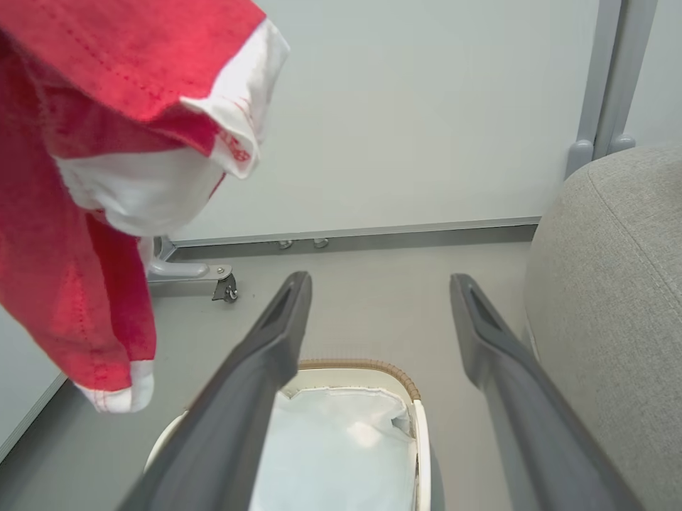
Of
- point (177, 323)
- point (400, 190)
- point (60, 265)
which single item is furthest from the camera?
point (177, 323)

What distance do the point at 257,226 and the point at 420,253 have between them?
395 mm

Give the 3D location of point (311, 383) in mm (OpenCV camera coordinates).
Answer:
(-39, 172, 472)

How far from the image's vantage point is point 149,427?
62.4 centimetres

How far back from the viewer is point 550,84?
1.762 feet

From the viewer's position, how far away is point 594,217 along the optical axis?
308mm

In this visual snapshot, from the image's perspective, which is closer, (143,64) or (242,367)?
(242,367)

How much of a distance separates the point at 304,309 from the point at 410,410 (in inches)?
13.97

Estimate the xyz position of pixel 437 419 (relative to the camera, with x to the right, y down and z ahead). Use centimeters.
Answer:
(14.3, 24.5, 50.8)

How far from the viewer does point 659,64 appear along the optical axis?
483 millimetres

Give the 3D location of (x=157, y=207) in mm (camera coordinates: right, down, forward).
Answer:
(-63, -17, 125)

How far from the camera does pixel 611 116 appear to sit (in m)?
0.546

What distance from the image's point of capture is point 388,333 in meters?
0.652

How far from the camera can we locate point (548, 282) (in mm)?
366

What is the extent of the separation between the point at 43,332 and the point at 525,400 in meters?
0.177

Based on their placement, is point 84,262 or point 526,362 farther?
point 84,262

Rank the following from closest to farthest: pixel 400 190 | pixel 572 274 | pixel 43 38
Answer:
pixel 43 38
pixel 572 274
pixel 400 190

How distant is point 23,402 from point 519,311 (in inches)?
33.97

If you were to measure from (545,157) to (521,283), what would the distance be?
243mm

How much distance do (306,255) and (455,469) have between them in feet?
1.908

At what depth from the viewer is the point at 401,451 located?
1.414 feet

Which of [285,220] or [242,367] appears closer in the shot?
[242,367]

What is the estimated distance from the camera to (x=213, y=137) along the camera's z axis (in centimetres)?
11.3
